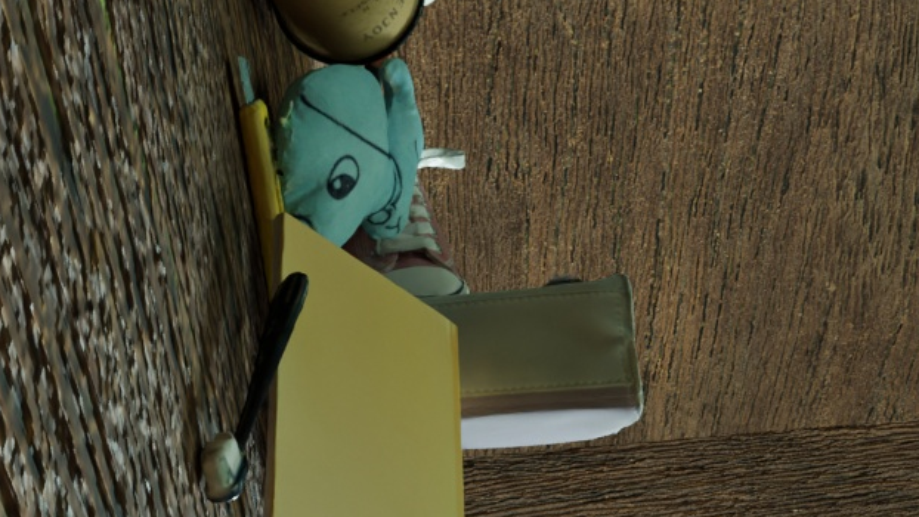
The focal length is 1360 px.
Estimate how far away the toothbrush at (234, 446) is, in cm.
54.7
